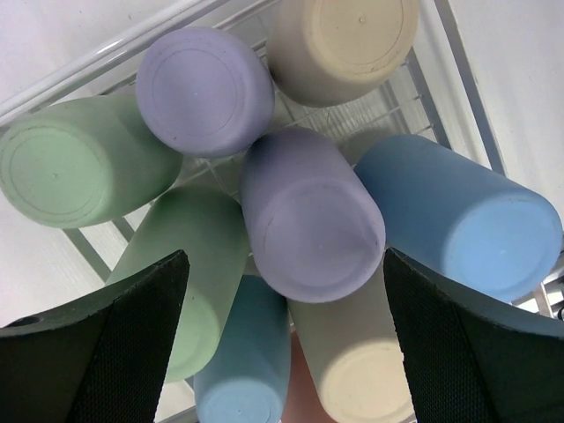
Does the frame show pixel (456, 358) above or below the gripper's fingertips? below
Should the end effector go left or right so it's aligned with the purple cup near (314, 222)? right
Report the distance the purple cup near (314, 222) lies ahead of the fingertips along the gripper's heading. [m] 0.011 m
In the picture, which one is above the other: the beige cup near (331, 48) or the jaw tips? the beige cup near (331, 48)
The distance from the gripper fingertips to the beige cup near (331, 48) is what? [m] 0.092 m
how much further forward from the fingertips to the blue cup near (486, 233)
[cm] 1.2 cm
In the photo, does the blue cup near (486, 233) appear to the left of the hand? no
